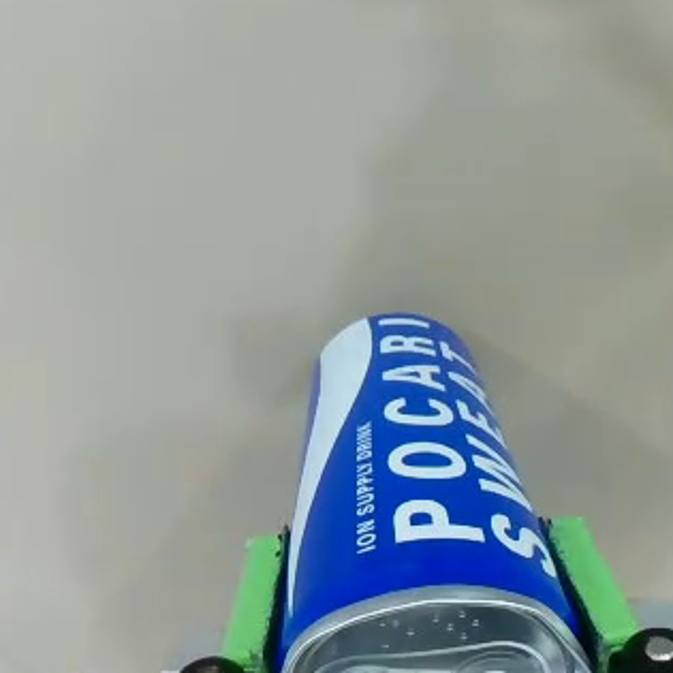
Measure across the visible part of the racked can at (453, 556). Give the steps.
Physical span: about 4.5 cm
Edge pixels: (289, 556), (552, 556)
Span in the image = 552 - 289 = 263 px
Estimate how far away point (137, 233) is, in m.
0.234
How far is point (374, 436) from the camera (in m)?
0.151
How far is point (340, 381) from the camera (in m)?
0.187
